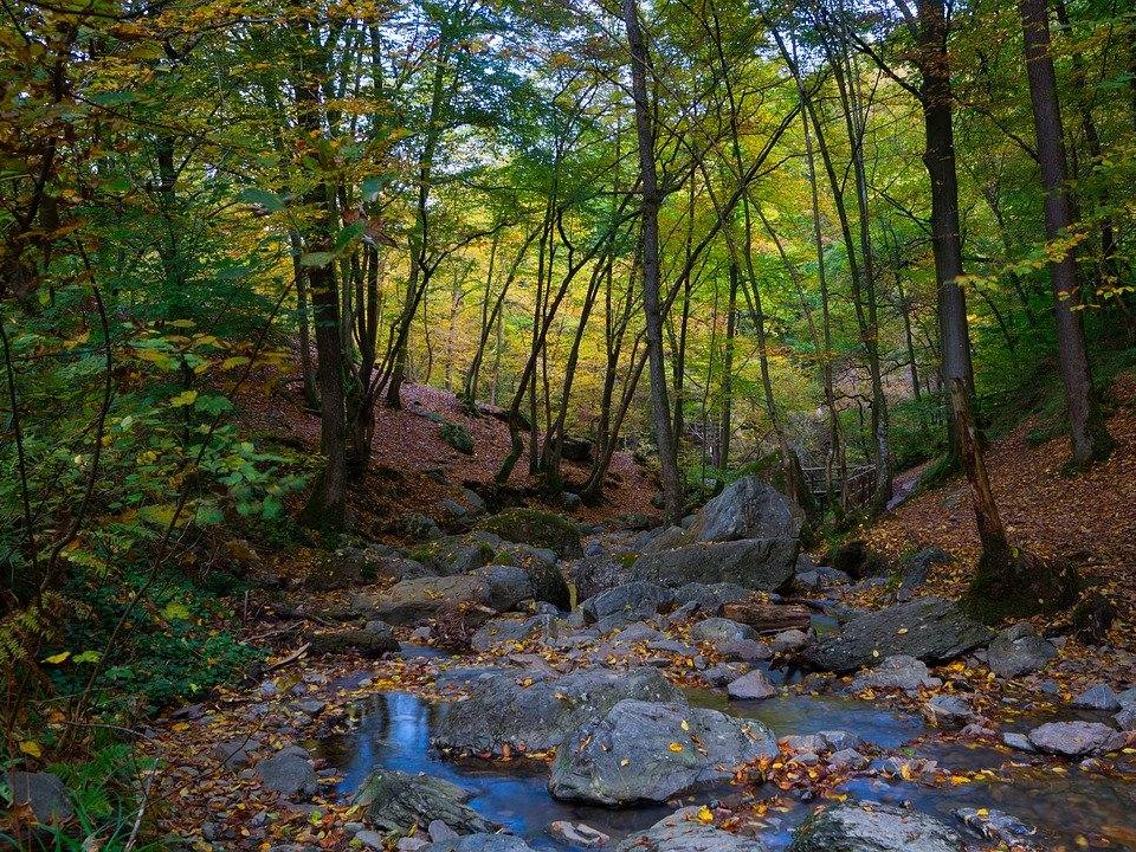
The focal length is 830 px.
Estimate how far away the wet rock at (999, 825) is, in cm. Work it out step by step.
Edge pixels: (954, 812), (1032, 838)
True size ≈ 40.7 cm
Size in the image = sqrt((1032 - 954)^2 + (838 - 812)^2) = 82 px
Depth = focal length * true size / size in the image = 830 * 40.7 / 82 = 412.0 cm
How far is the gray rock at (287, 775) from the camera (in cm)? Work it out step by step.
Edge pixels: (255, 772), (317, 772)
True size ≈ 34.2 cm
Size in the image = 317 - 255 = 62 px
Depth = focal length * true size / size in the image = 830 * 34.2 / 62 = 457.8 cm
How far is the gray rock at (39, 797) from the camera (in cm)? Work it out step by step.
Edge pixels: (7, 774), (72, 816)
True size ≈ 26.5 cm
Size in the image = sqrt((72 - 7)^2 + (816 - 774)^2) = 77 px
Depth = focal length * true size / size in the image = 830 * 26.5 / 77 = 285.6 cm
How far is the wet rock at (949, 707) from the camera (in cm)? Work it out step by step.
Edge pixels: (925, 707), (974, 710)
True size ≈ 34.4 cm
Size in the image = sqrt((974 - 925)^2 + (710 - 707)^2) = 49 px
Depth = focal length * true size / size in the image = 830 * 34.4 / 49 = 582.7 cm
